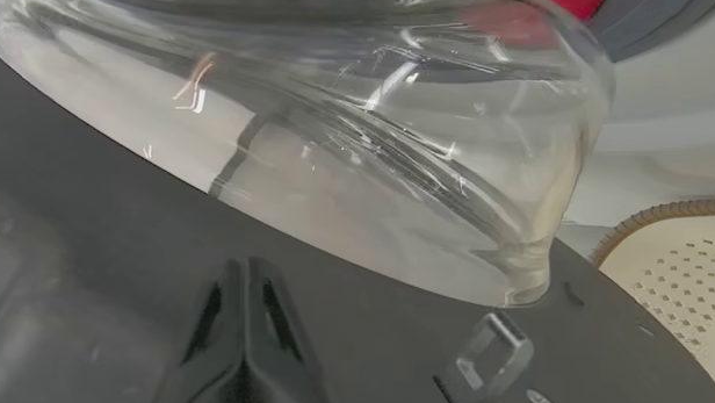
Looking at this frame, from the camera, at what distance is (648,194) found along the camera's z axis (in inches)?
19.97

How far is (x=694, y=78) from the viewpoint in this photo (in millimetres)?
358

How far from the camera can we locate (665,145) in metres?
0.43

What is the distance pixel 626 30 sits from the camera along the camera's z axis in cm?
36.5

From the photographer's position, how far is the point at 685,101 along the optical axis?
0.38m

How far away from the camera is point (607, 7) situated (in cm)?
37.6
